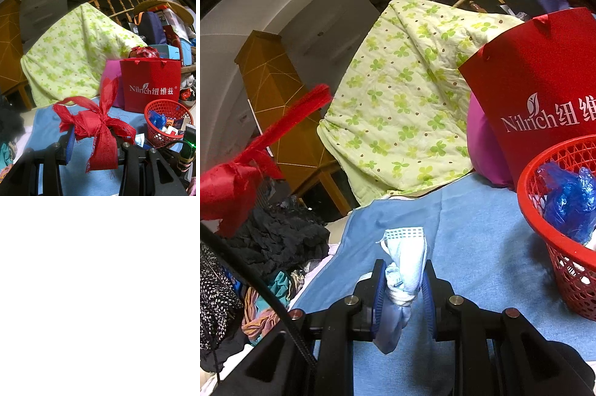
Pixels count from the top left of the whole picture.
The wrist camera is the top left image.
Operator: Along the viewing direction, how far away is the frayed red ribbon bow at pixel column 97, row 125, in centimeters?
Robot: Close to 10.4 centimeters.
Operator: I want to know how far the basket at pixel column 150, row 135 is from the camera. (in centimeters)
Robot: Roughly 30.9 centimeters.
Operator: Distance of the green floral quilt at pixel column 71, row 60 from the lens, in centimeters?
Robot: Its depth is about 105.5 centimeters.
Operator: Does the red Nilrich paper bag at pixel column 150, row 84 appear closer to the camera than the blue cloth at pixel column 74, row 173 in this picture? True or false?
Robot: False
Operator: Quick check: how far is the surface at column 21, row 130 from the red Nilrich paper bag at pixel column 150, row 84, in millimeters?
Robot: Somewhere around 1015 millimeters.
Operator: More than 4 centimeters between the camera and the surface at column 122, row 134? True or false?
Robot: True
